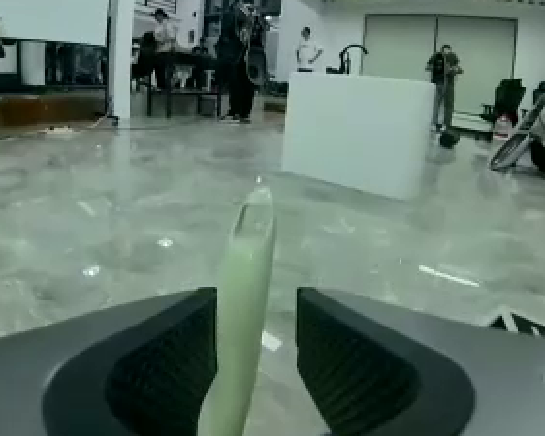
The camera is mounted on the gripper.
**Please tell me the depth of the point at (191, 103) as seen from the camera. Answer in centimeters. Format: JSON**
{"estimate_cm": 381.2}

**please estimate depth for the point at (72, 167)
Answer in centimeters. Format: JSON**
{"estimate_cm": 129.5}

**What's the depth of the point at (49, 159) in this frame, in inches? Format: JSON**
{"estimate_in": 53.7}

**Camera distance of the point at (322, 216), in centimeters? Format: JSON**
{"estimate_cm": 110.5}

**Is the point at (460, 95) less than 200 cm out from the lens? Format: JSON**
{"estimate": false}

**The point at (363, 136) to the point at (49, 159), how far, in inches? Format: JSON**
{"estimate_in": 66.5}

